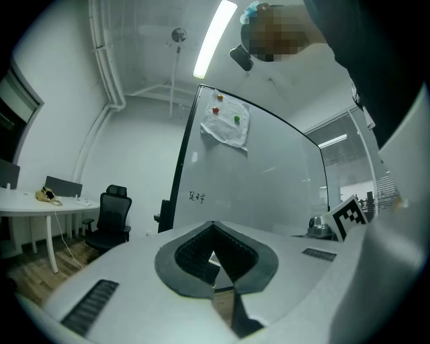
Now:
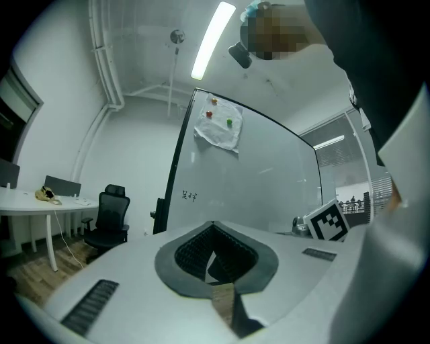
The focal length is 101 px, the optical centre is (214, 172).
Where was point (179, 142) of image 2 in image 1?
[184, 139]
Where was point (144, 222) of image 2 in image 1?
[146, 223]
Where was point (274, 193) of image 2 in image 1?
[283, 192]
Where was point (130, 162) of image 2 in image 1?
[131, 163]
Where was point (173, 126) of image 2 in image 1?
[175, 126]
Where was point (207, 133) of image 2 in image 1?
[214, 130]
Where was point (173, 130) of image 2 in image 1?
[175, 129]
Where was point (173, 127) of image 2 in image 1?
[175, 127]
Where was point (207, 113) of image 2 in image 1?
[214, 110]
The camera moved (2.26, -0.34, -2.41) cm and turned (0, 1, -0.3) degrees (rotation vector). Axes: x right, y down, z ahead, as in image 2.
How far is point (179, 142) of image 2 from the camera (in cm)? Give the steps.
Same point in image 1: (184, 139)
Lens distortion: small
Corrected for the turn = (184, 139) rotated by (0, -1, 0.3) degrees = (182, 139)
Shift in x = 182 - 179 = 3 px, too small to triangulate
Estimated depth ~ 35.7 cm
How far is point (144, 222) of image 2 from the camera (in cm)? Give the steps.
Same point in image 1: (146, 223)
Lens distortion: too large to triangulate
Estimated depth ~ 152.3 cm
